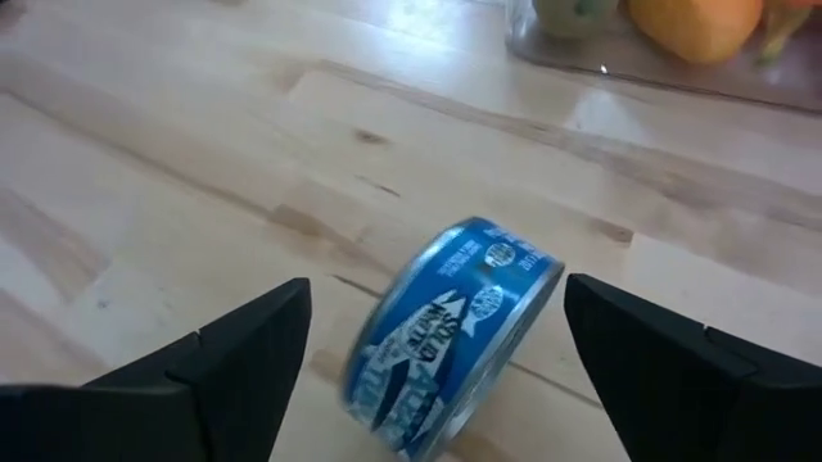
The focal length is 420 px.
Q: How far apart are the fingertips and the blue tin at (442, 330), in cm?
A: 0.9
